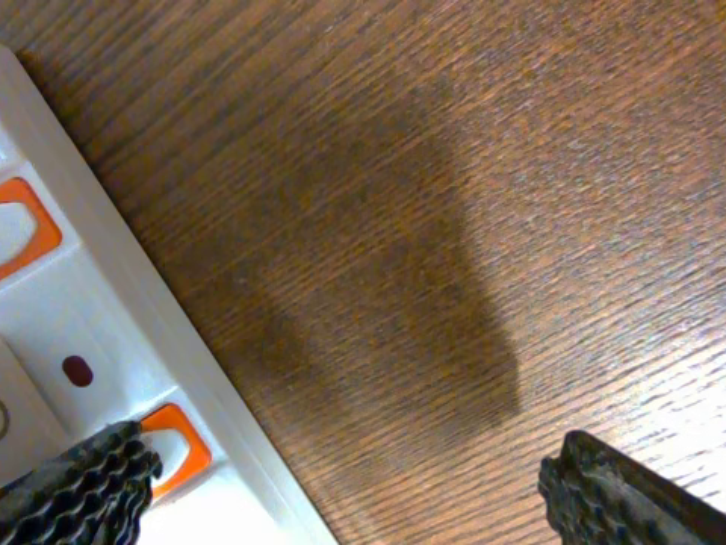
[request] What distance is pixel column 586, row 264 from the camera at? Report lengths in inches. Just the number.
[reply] 4
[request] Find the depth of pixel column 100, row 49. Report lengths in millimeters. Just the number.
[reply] 110
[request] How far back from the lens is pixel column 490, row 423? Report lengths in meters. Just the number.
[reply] 0.11
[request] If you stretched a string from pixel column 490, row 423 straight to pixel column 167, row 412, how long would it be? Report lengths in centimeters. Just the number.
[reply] 7
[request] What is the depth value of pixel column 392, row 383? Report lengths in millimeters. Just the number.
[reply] 116
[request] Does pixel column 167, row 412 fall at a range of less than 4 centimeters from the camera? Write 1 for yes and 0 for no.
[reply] 0
